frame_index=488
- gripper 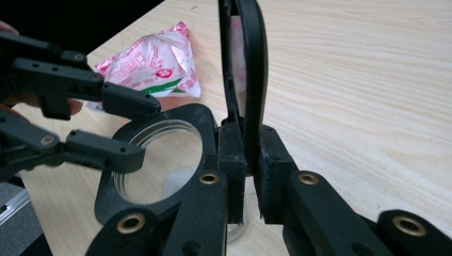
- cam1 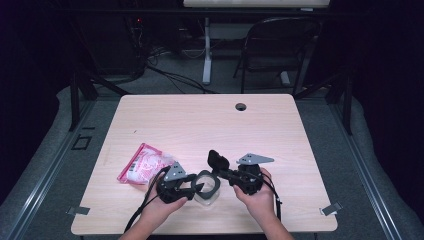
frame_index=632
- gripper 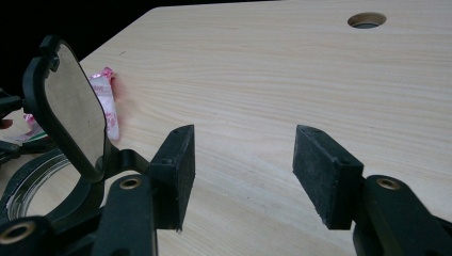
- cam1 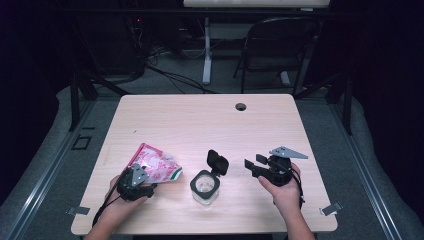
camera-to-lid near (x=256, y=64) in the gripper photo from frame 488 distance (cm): 5.7
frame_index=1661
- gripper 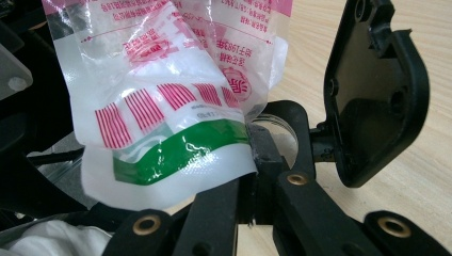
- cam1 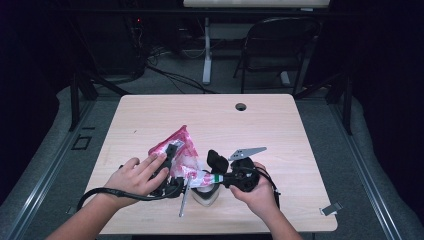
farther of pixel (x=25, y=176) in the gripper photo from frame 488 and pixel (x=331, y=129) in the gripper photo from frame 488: pixel (x=25, y=176) in the gripper photo from frame 488
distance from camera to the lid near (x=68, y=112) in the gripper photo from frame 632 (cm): 11.8
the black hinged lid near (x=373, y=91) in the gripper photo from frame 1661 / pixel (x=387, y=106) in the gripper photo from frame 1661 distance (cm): 1.3
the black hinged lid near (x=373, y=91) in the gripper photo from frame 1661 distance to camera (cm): 8.9
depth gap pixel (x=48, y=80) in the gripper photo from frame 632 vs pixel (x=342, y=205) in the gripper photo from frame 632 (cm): 3.5
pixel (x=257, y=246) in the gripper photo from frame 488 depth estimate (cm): 16.9
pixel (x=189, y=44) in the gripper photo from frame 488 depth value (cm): 29.1
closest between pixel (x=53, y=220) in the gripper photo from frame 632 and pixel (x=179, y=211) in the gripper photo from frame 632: pixel (x=179, y=211) in the gripper photo from frame 632
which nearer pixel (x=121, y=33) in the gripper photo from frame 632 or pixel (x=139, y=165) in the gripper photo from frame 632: pixel (x=139, y=165) in the gripper photo from frame 632
